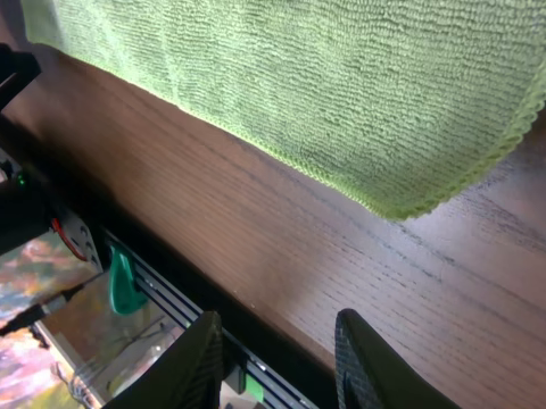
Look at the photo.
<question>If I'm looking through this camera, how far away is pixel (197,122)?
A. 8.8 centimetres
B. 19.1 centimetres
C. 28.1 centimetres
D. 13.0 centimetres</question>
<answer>B</answer>
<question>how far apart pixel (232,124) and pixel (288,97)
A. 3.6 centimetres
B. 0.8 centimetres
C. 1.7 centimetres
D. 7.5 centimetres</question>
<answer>A</answer>
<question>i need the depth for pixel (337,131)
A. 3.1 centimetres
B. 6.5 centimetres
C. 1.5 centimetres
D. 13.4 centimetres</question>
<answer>D</answer>
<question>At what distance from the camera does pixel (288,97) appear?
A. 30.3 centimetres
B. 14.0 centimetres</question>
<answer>B</answer>
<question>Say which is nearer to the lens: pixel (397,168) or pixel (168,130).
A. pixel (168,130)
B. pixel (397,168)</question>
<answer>B</answer>
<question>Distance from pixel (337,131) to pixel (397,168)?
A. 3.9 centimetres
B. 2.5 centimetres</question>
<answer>B</answer>
